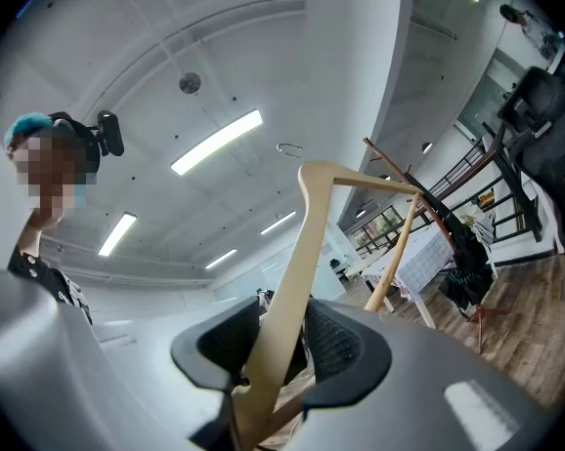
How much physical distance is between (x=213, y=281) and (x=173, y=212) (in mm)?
3294

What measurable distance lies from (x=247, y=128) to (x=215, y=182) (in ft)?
5.725

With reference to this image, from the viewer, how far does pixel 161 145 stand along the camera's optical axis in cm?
168.4

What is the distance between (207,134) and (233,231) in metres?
3.251

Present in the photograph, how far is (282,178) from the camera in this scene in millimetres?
3902

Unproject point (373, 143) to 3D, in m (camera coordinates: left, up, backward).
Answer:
(-1.330, 1.208, -1.784)

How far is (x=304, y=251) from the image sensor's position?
0.350 ft

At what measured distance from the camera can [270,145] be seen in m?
2.792

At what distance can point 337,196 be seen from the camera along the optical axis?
375.9 centimetres

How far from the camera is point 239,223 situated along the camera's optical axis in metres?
4.661

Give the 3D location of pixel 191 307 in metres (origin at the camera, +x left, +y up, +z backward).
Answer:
(2.948, -2.629, -3.947)

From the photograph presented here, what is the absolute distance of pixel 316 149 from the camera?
3.174 meters

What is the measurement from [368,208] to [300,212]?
3.343 m

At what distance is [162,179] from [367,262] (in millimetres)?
3980

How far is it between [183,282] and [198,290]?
114.2 cm

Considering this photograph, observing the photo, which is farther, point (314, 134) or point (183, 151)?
point (314, 134)

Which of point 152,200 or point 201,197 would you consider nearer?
point 152,200

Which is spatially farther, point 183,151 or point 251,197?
point 251,197

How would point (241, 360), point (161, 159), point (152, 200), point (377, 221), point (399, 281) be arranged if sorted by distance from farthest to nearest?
point (377, 221), point (152, 200), point (161, 159), point (399, 281), point (241, 360)

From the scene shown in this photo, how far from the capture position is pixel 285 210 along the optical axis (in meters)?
5.195

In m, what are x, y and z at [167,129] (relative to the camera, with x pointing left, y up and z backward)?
(1.621, 1.364, -1.550)

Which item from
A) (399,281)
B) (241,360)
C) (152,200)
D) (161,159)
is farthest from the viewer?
(152,200)

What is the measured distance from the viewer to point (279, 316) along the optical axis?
86 mm
